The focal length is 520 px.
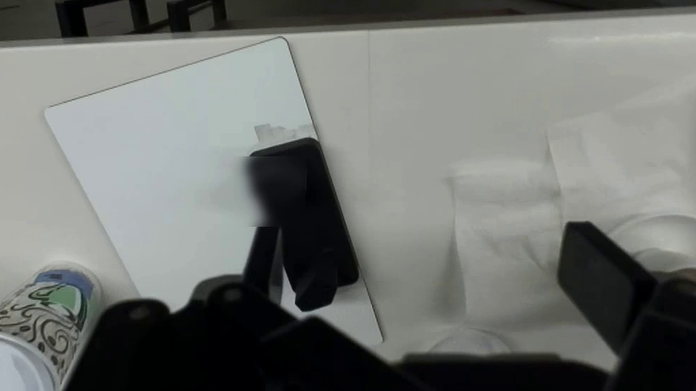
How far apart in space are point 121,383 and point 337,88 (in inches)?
13.38

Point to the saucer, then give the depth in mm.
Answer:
(675, 234), 453 mm

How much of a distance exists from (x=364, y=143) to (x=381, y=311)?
6.66 inches

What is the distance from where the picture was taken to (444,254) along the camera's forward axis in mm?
471

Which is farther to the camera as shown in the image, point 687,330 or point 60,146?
point 60,146

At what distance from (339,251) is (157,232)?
162 mm

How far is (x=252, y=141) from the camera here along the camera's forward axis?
42.0 centimetres

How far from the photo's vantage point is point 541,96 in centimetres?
41.4

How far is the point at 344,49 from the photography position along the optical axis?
0.39m

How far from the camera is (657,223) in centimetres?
44.7

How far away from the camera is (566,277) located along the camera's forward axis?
0.16 meters

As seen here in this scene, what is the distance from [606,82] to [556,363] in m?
0.37

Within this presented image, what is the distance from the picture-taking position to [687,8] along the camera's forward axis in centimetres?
41.2

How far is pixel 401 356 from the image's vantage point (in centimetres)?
52.2

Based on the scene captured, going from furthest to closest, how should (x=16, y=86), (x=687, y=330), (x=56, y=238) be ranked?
(x=56, y=238) → (x=16, y=86) → (x=687, y=330)

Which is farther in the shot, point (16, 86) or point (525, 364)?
point (16, 86)

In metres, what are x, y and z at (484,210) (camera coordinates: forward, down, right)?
(0.451, 0.012, 0.116)

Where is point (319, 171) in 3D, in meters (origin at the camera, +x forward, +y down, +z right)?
(0.418, -0.019, -0.023)
